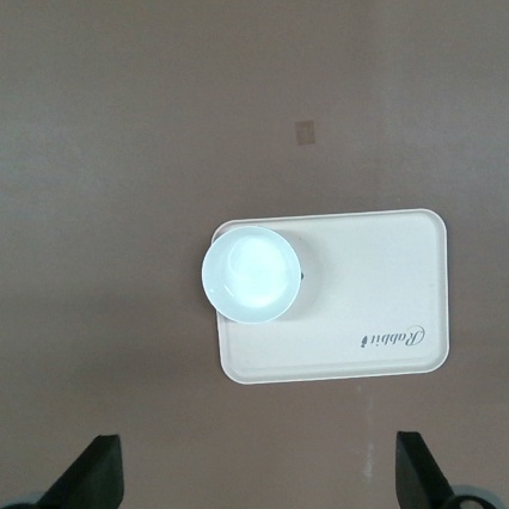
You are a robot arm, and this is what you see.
> What side-to-side motion aligns the claw with the bowl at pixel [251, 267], in centimeters?
Should be 4.0 cm to the left.
> At what distance from the camera does the bowl appear, in centimeters?
59.1 cm from the camera.
